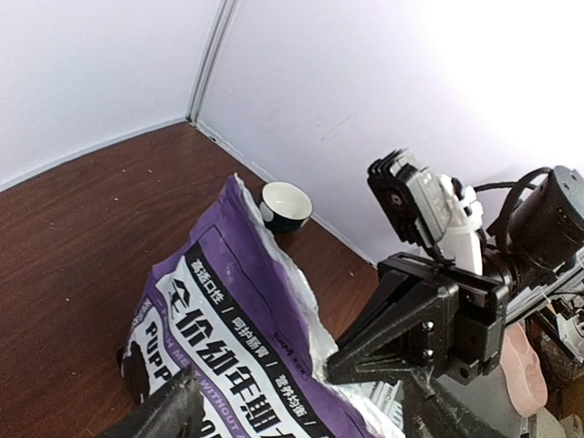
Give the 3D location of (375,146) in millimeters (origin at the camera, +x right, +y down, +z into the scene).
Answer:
(165, -178, 640)

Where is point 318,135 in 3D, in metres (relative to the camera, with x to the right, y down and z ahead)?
(0.044, -0.215, 0.691)

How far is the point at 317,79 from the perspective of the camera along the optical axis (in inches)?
24.87

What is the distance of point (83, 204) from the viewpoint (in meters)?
0.473

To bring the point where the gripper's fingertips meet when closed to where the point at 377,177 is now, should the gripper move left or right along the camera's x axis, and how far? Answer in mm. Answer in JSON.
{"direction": "right", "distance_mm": 42}

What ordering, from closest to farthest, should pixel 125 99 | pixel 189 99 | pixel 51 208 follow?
pixel 51 208 → pixel 125 99 → pixel 189 99

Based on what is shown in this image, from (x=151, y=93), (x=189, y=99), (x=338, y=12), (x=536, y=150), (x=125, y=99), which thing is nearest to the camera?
(x=536, y=150)

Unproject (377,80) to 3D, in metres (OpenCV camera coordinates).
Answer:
(0.160, -0.304, 0.572)

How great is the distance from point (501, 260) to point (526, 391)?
2.181ft

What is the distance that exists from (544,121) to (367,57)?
38.3 cm

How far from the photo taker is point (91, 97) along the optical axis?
0.504m

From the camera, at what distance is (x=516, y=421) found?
527 millimetres

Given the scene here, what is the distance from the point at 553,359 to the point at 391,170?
4.192ft

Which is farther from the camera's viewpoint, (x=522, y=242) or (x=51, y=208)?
(x=51, y=208)

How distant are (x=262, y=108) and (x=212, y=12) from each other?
0.289 metres

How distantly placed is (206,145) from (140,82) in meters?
0.237

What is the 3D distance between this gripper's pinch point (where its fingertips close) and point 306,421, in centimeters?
9.8

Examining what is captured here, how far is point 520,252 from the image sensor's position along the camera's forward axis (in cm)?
18.0

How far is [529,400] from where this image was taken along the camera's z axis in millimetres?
537

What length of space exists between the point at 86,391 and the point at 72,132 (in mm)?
516

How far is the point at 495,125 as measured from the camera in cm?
49.7

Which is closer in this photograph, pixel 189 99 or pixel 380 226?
pixel 380 226

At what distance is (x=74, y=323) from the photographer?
34.3cm

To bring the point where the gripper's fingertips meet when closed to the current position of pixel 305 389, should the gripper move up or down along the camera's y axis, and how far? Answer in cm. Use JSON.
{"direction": "down", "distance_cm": 4.4}

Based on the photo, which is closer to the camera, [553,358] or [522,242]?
[522,242]

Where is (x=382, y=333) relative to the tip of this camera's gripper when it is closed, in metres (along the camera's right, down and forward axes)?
(0.045, 0.006, 0.067)

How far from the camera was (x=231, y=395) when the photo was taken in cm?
18.1
